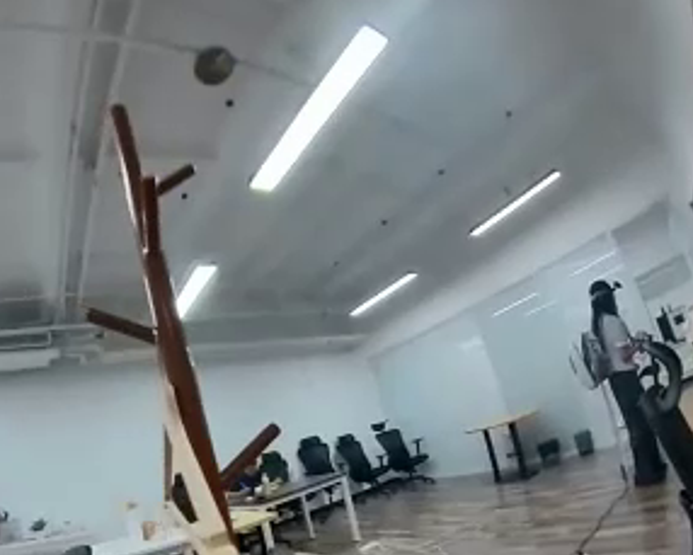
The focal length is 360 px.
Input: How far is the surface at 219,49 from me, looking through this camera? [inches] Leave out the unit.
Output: 62.3
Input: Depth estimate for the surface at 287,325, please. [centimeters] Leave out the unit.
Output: 581.8
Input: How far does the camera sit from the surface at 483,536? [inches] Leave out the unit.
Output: 105.2
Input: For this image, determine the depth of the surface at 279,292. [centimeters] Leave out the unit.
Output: 605.9
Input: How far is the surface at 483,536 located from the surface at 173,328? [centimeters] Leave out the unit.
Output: 331.7
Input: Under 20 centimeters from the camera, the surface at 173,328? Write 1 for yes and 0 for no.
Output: 0
